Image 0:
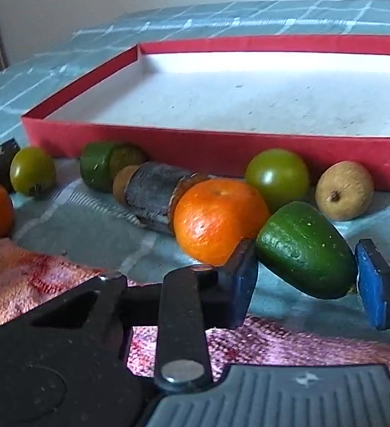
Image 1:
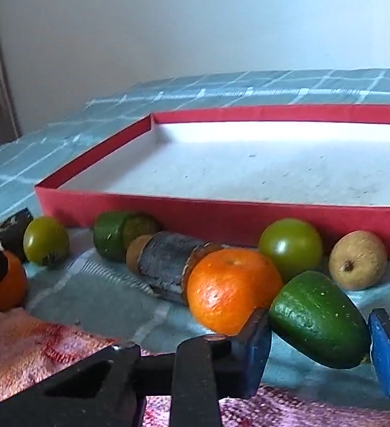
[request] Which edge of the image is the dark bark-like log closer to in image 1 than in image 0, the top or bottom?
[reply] bottom
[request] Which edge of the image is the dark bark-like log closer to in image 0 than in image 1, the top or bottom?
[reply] top
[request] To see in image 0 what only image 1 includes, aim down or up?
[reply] up
